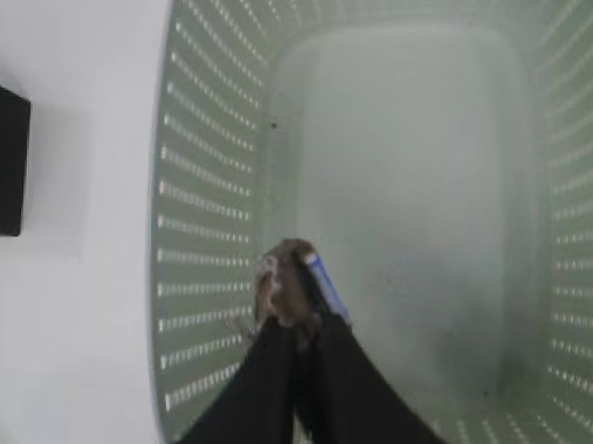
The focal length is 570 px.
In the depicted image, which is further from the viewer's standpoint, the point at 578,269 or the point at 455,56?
the point at 455,56

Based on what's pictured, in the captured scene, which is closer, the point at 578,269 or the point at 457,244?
the point at 578,269

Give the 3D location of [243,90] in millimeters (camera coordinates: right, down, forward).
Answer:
(-23, -58, 253)

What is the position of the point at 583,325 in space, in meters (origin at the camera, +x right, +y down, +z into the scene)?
(0.104, 0.038, 0.209)

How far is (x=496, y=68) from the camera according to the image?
10.11 inches

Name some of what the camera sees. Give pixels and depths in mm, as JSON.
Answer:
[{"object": "small crumpled paper scrap", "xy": [285, 286], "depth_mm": 116}]

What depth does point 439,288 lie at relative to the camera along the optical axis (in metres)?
0.251

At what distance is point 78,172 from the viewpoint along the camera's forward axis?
0.954 ft

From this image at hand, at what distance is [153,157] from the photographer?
0.188 m

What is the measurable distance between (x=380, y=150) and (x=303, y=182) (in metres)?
0.039

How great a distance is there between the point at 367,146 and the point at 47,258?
0.546 ft

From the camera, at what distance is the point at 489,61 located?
0.846 ft

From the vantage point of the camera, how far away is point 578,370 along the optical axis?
0.206m

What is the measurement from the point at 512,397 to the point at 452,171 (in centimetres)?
9.9

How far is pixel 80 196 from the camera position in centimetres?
28.9

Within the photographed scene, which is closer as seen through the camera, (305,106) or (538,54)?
(538,54)

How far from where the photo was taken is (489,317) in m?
0.246

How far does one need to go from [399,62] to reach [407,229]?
0.257 ft
